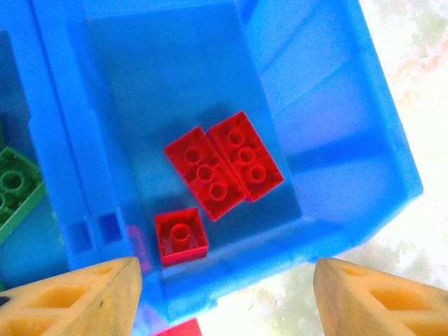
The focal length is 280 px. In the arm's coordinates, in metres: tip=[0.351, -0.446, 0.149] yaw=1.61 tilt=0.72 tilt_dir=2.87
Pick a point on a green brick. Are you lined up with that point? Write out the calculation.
Green brick: pixel (14, 189)
Going straight down, the gripper lands at: (190, 232)
Error right in the picture ≈ -0.113 m
Error up in the picture ≈ 0.027 m
Picture right, in the arm's axes = (cos(yaw), sin(yaw)) = (cos(1.61), sin(1.61)) = (-0.039, 0.999)
Picture up, in the arm's axes = (-sin(yaw), cos(yaw)) = (-0.999, -0.039)
Move = error right × picture right + error up × picture up = -0.113 × (-0.039, 0.999) + 0.027 × (-0.999, -0.039) = (-0.023, -0.114) m
Target = tip + move = (0.351, -0.446) + (-0.023, -0.114) = (0.328, -0.560) m
Length of the move = √((-0.023)² + (-0.114)²) = 0.116 m
Lined up (within 0.02 m)? 0.116 ≥ 0.02, so no
